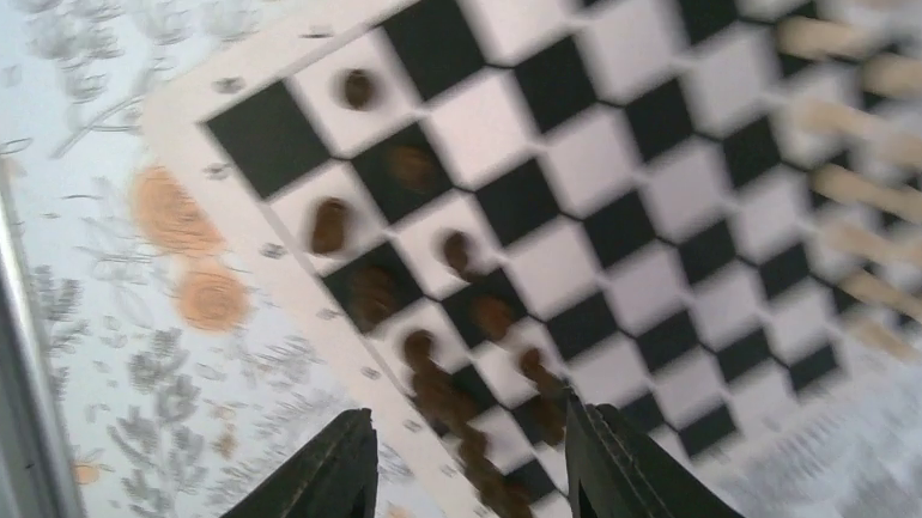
The fingertips will meet the board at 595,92 after a gripper-frame move of 4.7 centimeters to the right, 3.9 centimeters up and 15.9 centimeters forward.
Measured against the claw, the floral cloth at 196,389 lies left.
Along the camera's viewing axis, the floral cloth at 196,389 is 22.8 centimeters out.
